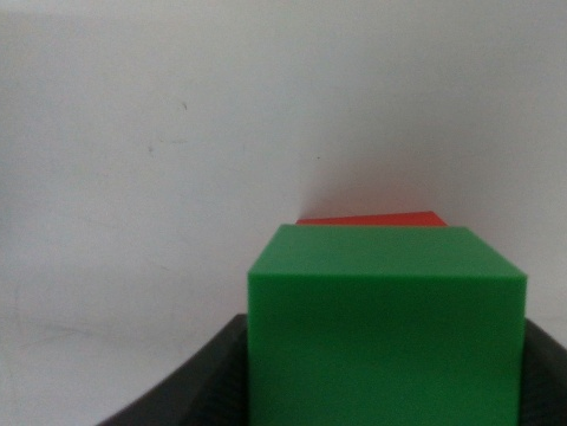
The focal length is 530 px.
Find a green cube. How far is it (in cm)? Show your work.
Location: (386, 305)
Endpoints: (248, 325), (523, 325)
Apparent size = 523 - 248 = 275 px
Actual size ≈ 5.6 cm
Distance = focal length * actual size / apparent size = 530 * 5.6 / 275 = 10.8 cm
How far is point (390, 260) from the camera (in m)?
0.119
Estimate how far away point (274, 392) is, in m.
0.111
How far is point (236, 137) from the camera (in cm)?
19.2
